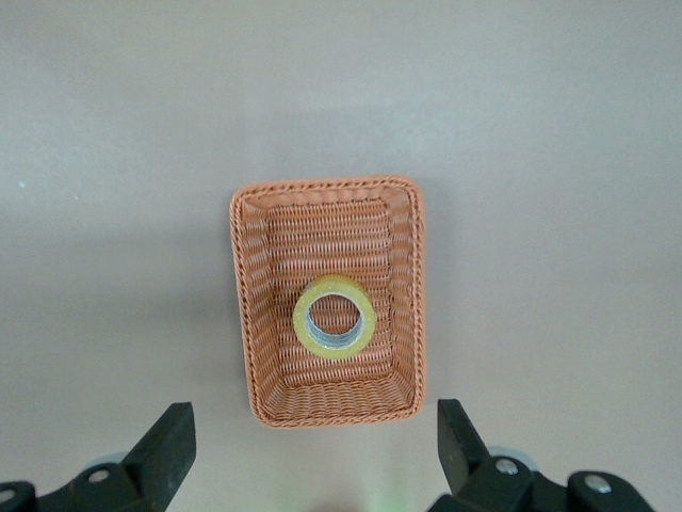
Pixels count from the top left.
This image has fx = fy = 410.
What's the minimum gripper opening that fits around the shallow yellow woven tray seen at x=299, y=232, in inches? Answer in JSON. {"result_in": 9.5}
